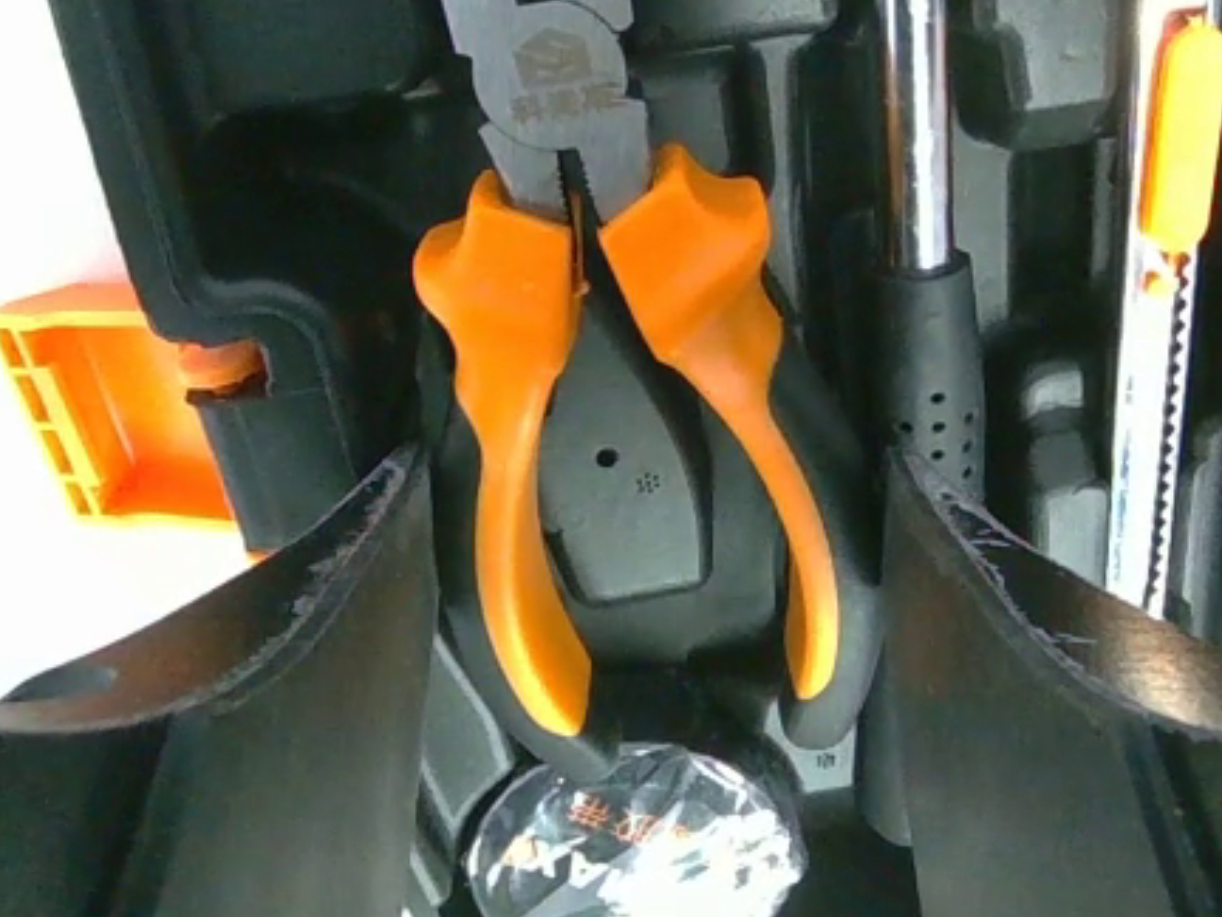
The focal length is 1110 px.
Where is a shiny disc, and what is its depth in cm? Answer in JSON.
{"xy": [635, 864], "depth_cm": 18.1}
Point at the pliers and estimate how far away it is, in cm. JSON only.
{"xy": [513, 366], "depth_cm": 13.2}
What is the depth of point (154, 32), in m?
0.12
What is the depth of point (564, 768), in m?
0.16
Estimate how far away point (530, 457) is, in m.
0.14
